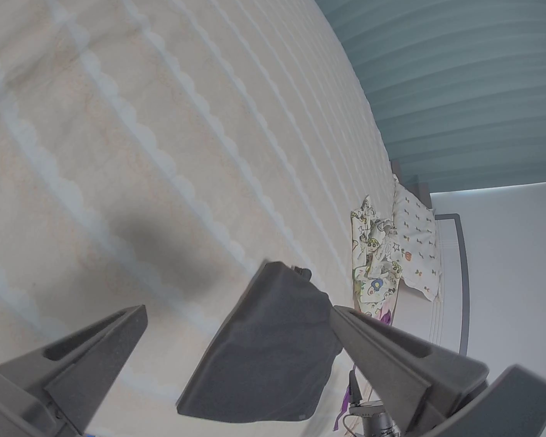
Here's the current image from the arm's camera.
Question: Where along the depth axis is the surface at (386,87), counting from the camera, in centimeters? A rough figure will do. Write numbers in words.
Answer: one hundred fourteen centimetres

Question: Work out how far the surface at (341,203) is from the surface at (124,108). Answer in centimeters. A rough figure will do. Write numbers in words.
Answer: forty-four centimetres

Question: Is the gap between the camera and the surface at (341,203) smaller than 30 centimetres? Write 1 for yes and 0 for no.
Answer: 0

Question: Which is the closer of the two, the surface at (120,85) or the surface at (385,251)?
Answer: the surface at (120,85)

